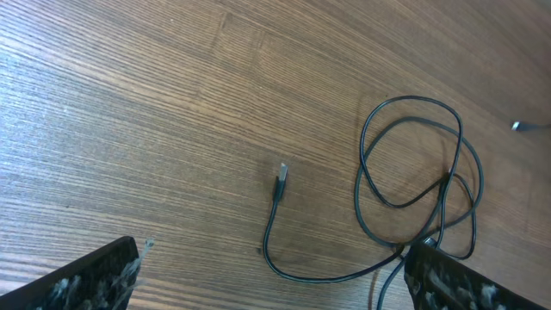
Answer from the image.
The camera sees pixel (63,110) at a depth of 7.4in.
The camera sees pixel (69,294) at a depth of 2.5in.
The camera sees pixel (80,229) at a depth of 7.3in.
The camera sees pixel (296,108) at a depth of 10.2in.
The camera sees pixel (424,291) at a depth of 3.3in.
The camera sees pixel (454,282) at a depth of 2.8in.
